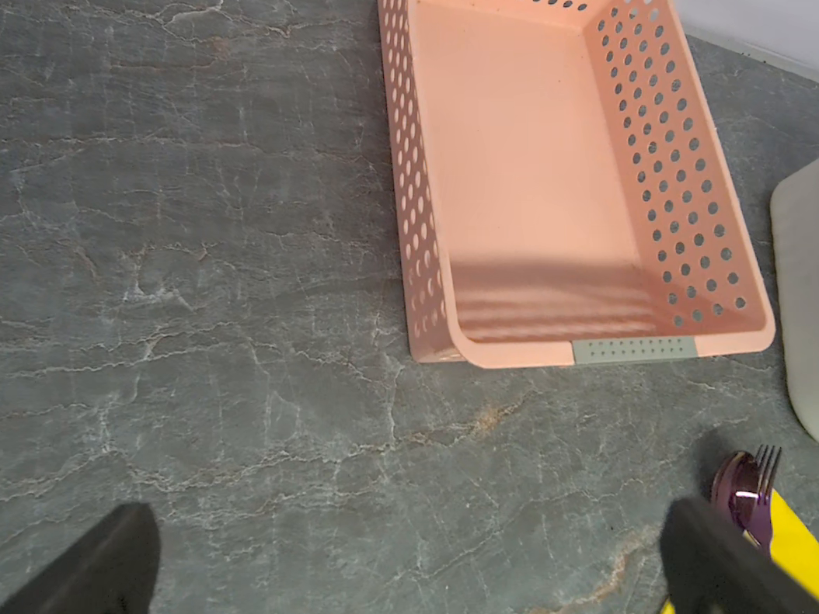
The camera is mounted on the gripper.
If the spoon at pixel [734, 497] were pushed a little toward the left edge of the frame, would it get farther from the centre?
no
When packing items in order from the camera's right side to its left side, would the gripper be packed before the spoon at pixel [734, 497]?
no
